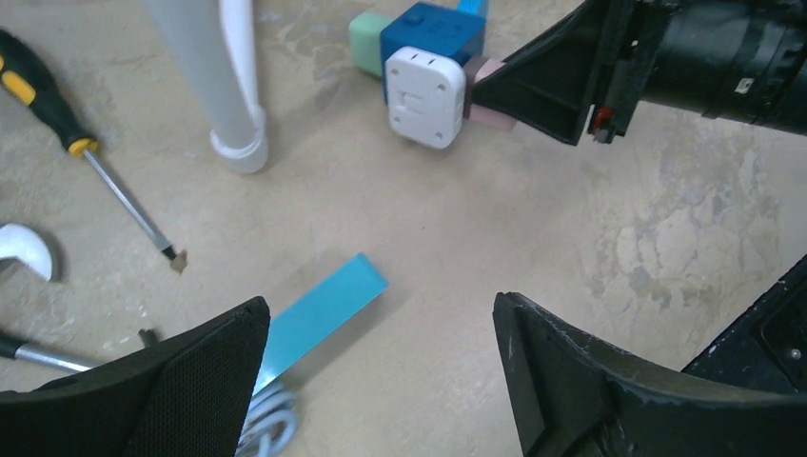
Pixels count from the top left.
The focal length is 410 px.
If you cut out the screwdriver at (81, 145) and the upright white pipe at (224, 77) and pasted them in a row keeping their left-to-right order, which would be leftmost, the screwdriver at (81, 145) or the upright white pipe at (224, 77)?
Answer:
The screwdriver
If something struck the screwdriver at (81, 145) on its left as seen in the photo, would the screwdriver at (81, 145) move toward the middle or the edge of the frame?
Answer:
The middle
